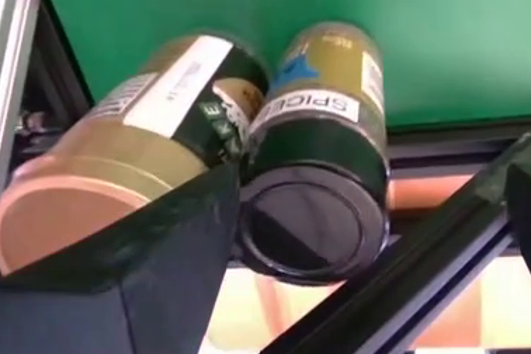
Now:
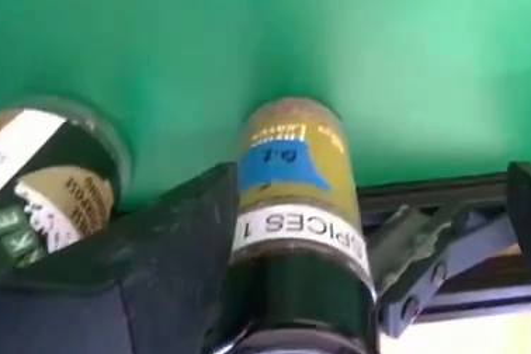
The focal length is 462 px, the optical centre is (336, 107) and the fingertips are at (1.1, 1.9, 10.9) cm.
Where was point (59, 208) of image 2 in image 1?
[242, 110]
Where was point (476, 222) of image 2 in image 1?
out of view
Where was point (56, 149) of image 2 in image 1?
[232, 65]
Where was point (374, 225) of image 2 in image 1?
[496, 151]
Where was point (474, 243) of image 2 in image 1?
out of view
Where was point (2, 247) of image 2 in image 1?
[213, 129]
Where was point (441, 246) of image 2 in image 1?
out of view
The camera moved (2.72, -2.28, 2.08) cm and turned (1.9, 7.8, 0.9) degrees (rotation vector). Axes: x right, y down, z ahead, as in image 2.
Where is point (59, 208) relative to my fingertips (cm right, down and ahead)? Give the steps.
Same point in image 1: (242, 110)
Lens distortion: small
Corrected for the turn = (242, 110) rotated by (-1.9, -7.8, -0.9) degrees = (174, 128)
Parallax in x = 174 - 59 = 115 px
Pixels from centre = 174 - 336 = -162 px
Depth = (focal length * move right - pixels from centre * move ahead) / parallax = (462 * 2.72 - (-162) * 2.08) / 115 = (1256.64 - (-336.96)) / 115 = 1593.6 / 115 = 13.9 cm
Right of the camera = (x - centre x) * depth / focal length = (59 - 336) * 13.9 / 462 = -8.3 cm
Down from the camera = (y - centre y) * depth / focal length = (208 - 107) * 13.9 / 462 = 3.0 cm
Offset = (right, down, depth) - fingertips = (-8.3, 3.0, 13.9) - (1.1, 1.9, 10.9) = (-9.4, 1.1, 3.0) cm
Between the fingers? no
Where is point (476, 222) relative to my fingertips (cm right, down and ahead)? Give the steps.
Same point in image 1: out of view, so can't triangulate
Estimated depth: about 18.1 cm
Right of the camera = (x - centre x) * depth / focal length = (476 - 336) * 18.1 / 462 = 5.5 cm
Down from the camera = (y - centre y) * depth / focal length = (222 - 107) * 18.1 / 462 = 4.5 cm
Offset = (right, down, depth) - fingertips = (5.5, 4.5, 18.1) - (1.1, 1.9, 10.9) = (4.4, 2.6, 7.2) cm
Between the fingers? no
